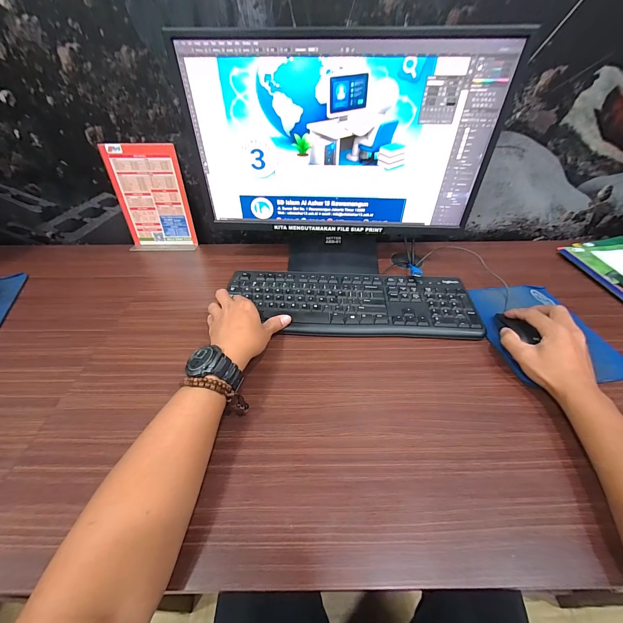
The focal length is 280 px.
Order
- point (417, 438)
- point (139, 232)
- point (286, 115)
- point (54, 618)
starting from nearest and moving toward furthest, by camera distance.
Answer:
point (54, 618) < point (417, 438) < point (286, 115) < point (139, 232)

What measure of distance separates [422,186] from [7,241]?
3.237ft

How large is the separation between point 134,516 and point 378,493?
0.225 meters

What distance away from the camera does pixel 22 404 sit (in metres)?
0.366

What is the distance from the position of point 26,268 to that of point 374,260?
0.728 m

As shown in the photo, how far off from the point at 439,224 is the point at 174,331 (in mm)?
524

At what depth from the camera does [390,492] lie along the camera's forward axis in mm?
299

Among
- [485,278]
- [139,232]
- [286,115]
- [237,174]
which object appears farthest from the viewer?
[139,232]

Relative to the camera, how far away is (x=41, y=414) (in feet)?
1.171

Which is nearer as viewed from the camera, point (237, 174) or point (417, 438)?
point (417, 438)

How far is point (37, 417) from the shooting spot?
1.161 feet

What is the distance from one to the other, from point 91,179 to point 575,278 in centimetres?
104.5

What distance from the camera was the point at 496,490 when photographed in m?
0.300

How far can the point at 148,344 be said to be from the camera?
45.0 cm

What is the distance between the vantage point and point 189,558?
0.259 meters

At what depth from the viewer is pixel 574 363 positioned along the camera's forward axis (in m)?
0.350

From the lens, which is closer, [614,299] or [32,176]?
[614,299]

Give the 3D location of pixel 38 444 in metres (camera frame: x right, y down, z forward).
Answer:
(-0.323, 0.158, 0.335)

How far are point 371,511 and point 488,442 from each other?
0.164m

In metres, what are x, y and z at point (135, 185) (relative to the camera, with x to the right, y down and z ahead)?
(-0.379, -0.270, 0.609)

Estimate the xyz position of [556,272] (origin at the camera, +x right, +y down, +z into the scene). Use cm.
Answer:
(53.0, -8.5, 61.3)

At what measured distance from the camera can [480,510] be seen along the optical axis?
28.8 cm
